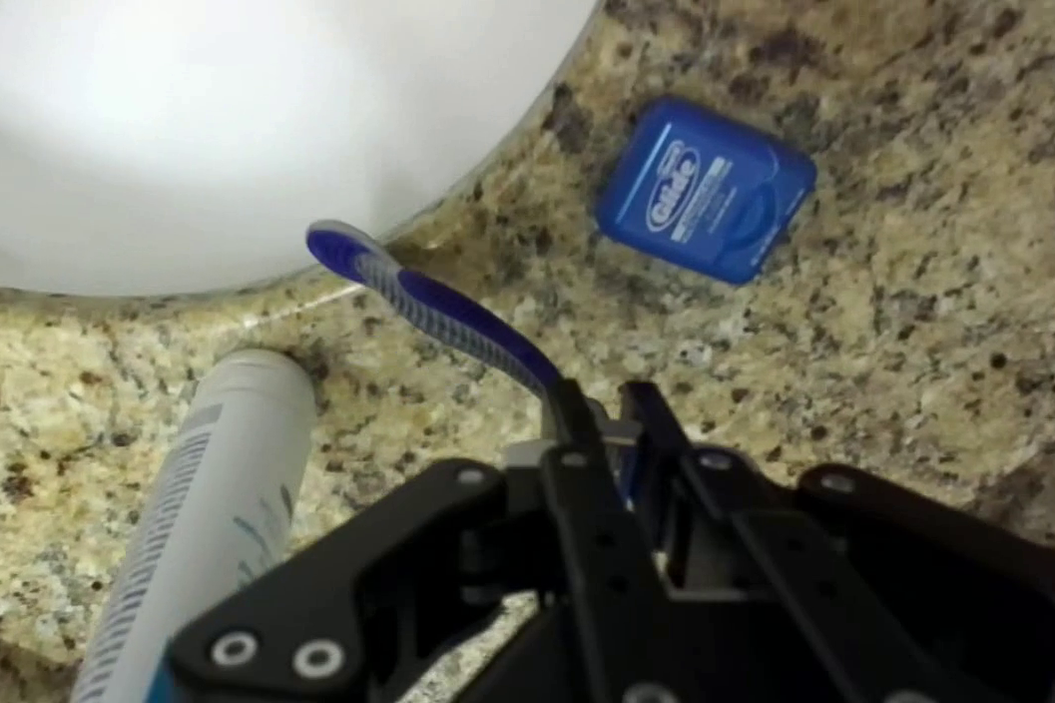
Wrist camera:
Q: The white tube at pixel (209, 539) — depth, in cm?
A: 15.8 cm
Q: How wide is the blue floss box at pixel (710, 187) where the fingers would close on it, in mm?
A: 49 mm
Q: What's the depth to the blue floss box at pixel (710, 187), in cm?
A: 19.7 cm
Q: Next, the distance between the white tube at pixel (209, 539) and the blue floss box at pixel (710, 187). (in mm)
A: 152 mm
